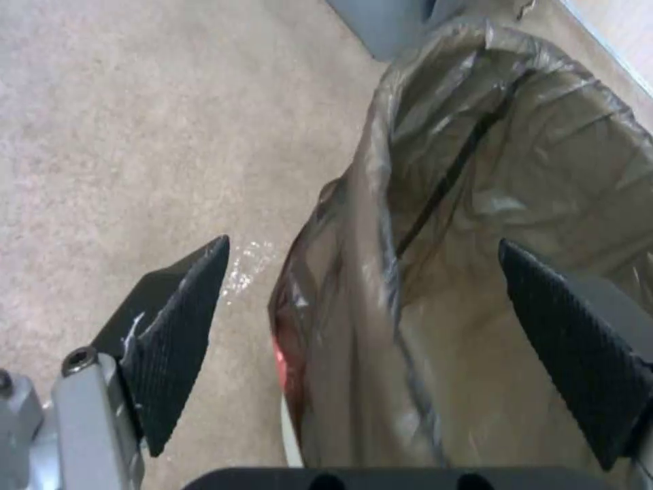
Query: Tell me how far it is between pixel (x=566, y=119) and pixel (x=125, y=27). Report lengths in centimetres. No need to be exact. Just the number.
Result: 46
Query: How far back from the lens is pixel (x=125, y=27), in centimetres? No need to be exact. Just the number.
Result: 40
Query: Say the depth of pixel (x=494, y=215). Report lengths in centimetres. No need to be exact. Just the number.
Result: 26
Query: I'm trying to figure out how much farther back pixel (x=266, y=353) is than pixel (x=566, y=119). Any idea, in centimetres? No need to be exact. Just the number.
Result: 11
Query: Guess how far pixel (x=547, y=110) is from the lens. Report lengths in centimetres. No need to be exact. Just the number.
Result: 21
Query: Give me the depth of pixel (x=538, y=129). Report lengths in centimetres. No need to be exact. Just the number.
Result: 22
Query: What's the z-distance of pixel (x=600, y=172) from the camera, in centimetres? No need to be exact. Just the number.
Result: 21
